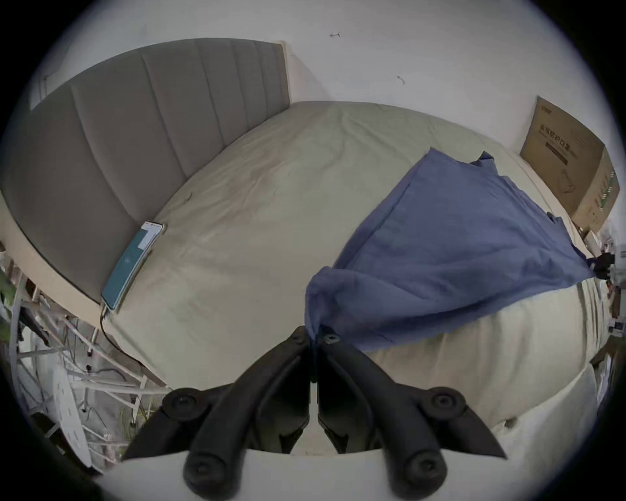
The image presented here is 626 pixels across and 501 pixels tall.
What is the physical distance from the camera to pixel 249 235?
0.22m

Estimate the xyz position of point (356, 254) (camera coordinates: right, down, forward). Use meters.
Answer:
(0.045, 0.003, 0.191)

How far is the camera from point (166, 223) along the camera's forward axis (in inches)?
10.05

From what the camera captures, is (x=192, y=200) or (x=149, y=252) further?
(x=192, y=200)

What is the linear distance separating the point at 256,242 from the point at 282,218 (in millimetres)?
49

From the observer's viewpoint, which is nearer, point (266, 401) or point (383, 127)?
point (266, 401)

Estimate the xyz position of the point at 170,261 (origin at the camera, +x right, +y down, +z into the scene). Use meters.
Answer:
(-0.194, 0.013, 0.204)

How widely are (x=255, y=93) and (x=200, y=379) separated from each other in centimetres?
77.3

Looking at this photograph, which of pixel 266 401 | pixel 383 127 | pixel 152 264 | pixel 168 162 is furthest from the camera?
pixel 383 127

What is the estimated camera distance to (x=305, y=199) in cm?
25.9

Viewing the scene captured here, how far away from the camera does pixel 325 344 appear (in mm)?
84

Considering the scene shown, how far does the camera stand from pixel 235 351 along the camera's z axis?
0.14 metres

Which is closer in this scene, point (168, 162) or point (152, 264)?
point (152, 264)

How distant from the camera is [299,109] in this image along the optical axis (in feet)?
2.16

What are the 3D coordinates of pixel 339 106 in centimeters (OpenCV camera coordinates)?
(11.4, -63.7, 65.2)

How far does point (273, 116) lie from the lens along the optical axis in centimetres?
60.8

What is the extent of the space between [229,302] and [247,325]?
3.2cm

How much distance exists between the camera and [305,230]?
0.22 meters

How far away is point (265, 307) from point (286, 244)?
0.08 meters

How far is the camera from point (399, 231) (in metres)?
0.21

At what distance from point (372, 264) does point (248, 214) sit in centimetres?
17.8

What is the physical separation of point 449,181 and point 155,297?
0.50 metres

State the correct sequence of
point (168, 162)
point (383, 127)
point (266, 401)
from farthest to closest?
point (383, 127) → point (168, 162) → point (266, 401)
